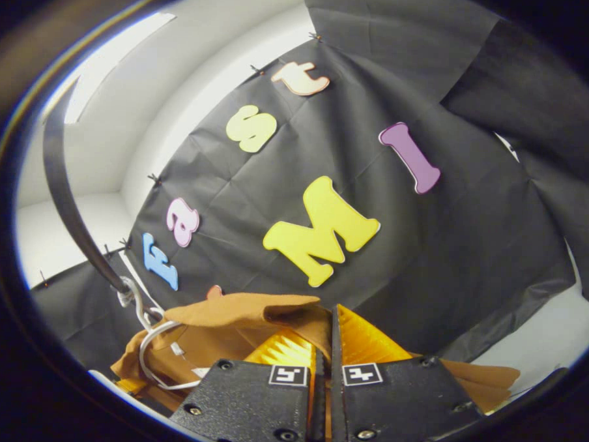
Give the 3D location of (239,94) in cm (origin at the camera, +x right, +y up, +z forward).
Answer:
(-28.5, 66.4, 78.8)

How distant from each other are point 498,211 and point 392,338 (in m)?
0.748

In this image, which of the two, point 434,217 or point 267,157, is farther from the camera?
point 267,157

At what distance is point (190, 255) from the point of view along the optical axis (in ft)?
2.709

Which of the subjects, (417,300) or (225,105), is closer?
(417,300)

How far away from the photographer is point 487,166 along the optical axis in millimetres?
530

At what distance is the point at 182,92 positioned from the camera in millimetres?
1205

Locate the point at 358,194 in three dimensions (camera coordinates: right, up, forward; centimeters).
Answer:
(21.0, 10.1, 66.8)

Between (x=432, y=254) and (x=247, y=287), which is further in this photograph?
(x=247, y=287)

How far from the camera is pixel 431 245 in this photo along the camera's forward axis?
624 mm

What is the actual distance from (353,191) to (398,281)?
0.402 m

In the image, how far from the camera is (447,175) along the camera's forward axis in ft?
1.947

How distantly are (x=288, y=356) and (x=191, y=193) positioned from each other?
0.904 m

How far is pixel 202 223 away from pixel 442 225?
36.71 inches

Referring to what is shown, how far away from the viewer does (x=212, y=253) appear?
794 millimetres

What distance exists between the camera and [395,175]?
2.084 feet

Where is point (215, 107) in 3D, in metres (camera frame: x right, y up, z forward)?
(-0.401, 0.608, 0.815)

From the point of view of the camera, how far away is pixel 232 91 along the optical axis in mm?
798

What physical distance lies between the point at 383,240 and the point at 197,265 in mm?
748

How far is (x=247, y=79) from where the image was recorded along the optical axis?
2.570ft

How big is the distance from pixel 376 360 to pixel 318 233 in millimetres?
624
